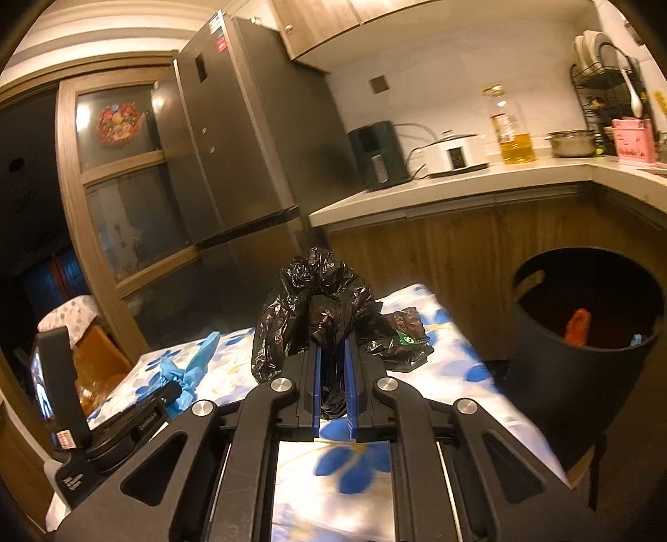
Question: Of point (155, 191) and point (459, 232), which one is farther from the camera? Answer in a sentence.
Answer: Given point (459, 232) and point (155, 191), the farther one from the lens is point (155, 191).

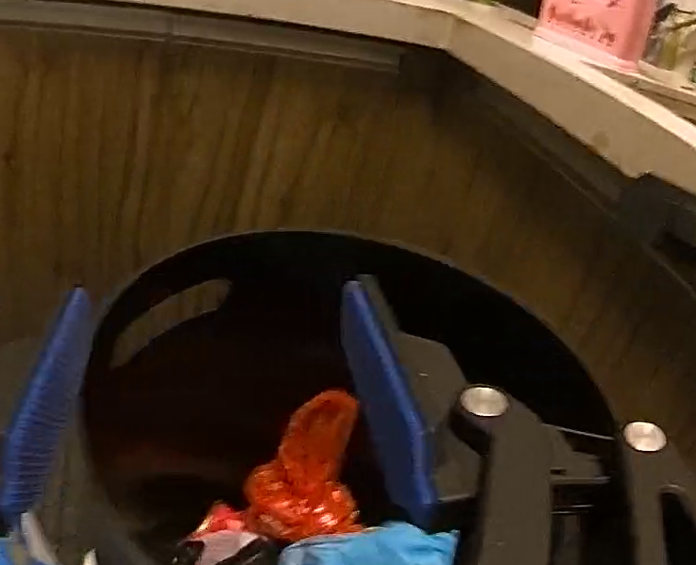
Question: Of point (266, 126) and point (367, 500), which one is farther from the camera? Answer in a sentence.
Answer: Given point (367, 500) and point (266, 126), the farther one from the lens is point (266, 126).

